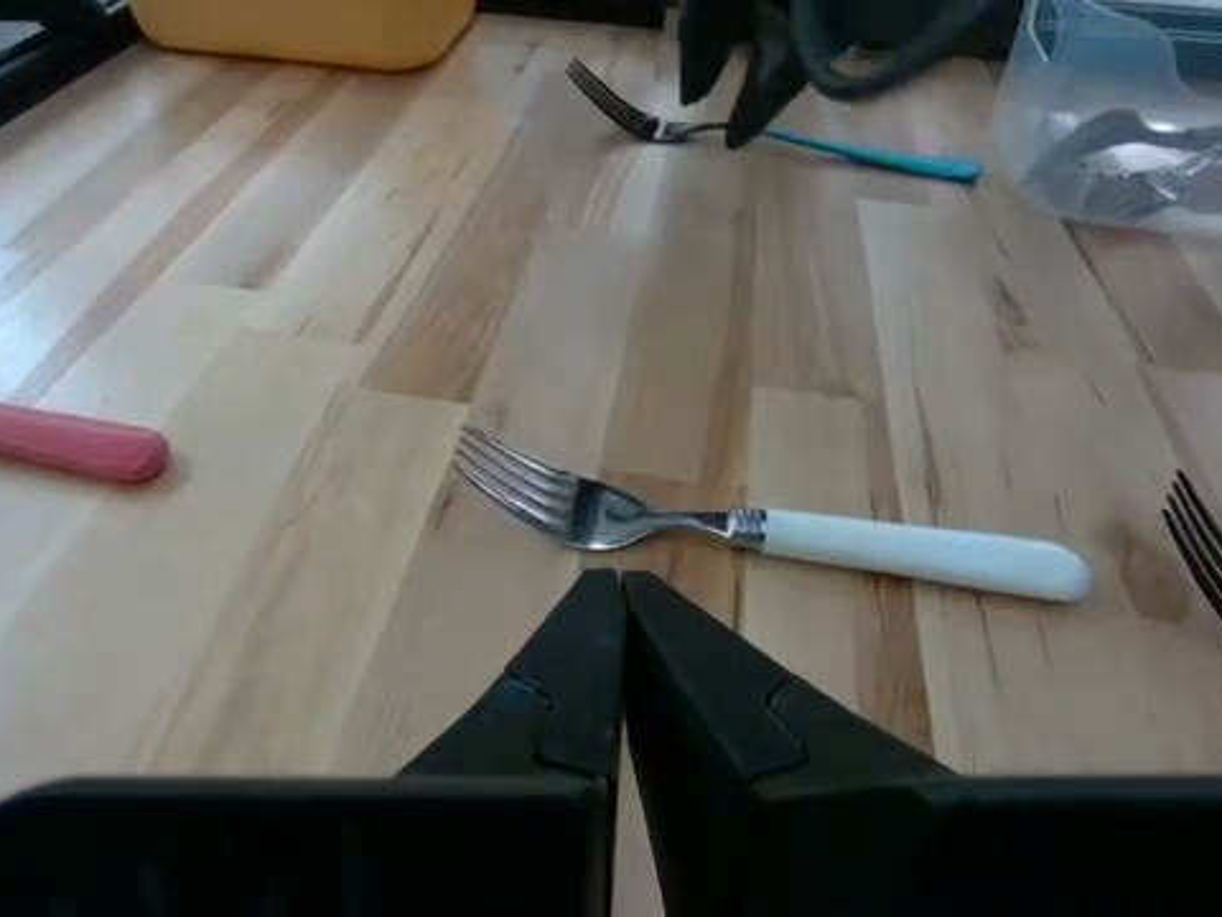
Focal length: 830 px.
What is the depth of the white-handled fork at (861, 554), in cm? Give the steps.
Real size ~ 16.9 cm
Opposite edges: (461, 476), (1081, 598)
Apparent size = sqrt((1081 - 461)**2 + (598 - 476)**2) = 632 px
Depth = focal length * real size / apparent size = 830 * 16.9 / 632 = 22.2 cm
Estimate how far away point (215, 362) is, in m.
0.276
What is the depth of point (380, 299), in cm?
30.5
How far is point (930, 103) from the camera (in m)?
0.450
